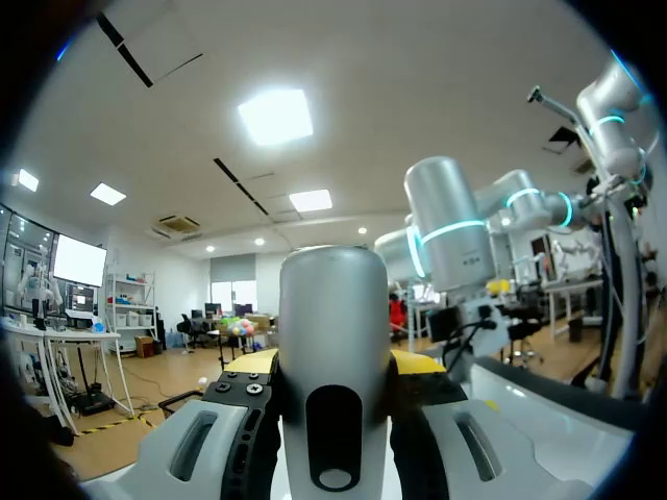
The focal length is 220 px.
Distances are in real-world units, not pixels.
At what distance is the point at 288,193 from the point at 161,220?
8.366 feet

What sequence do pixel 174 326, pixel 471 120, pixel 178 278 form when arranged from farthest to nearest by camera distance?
pixel 178 278, pixel 174 326, pixel 471 120

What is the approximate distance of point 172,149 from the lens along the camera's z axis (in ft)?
5.474

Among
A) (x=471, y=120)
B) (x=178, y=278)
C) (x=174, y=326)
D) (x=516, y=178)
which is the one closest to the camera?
(x=516, y=178)

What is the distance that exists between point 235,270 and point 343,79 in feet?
16.401

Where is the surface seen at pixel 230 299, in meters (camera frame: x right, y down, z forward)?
(-2.713, 1.058, 5.031)

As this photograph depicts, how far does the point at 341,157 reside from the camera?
247.5 centimetres

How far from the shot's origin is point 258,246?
5040 millimetres

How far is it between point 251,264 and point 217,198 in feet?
8.489

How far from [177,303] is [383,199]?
201.79 inches

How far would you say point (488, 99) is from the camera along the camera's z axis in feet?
4.617

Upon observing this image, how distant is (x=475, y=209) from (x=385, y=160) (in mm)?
2630

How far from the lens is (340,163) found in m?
2.577

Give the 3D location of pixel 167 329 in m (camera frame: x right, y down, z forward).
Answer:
(-3.933, 1.659, 3.739)

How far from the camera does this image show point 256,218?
3817mm

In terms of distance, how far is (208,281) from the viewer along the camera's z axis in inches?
212.66

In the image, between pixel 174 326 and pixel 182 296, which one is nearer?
pixel 174 326

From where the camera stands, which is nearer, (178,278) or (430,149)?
(430,149)

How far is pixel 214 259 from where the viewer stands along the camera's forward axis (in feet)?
17.314

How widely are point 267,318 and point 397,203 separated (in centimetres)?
286.1

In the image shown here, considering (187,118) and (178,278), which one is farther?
(178,278)

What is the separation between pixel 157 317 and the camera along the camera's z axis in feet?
11.587

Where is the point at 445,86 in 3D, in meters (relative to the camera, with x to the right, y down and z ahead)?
(0.979, -1.564, 1.388)
